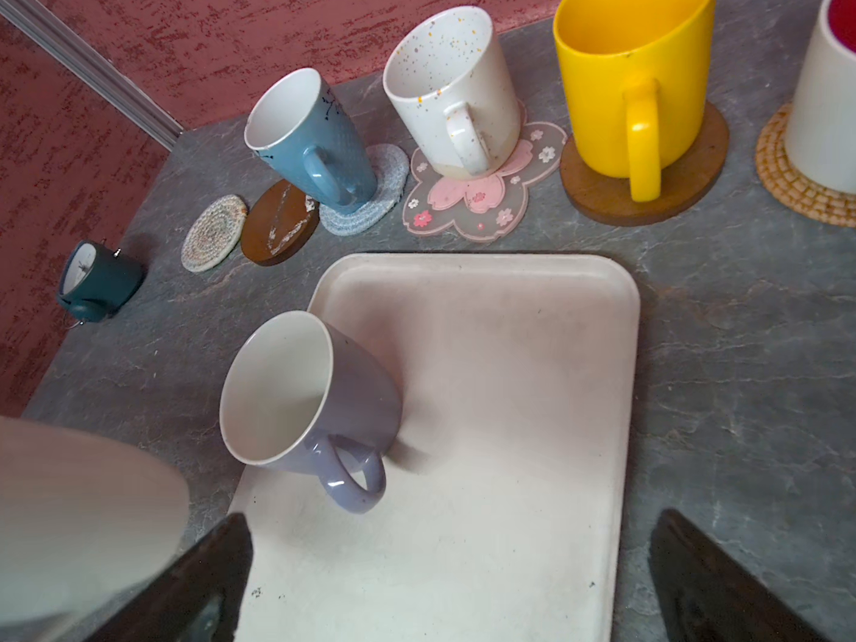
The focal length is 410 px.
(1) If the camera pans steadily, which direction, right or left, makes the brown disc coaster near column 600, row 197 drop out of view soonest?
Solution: Left.
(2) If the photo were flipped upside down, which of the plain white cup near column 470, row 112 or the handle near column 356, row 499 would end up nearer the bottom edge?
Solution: The plain white cup.
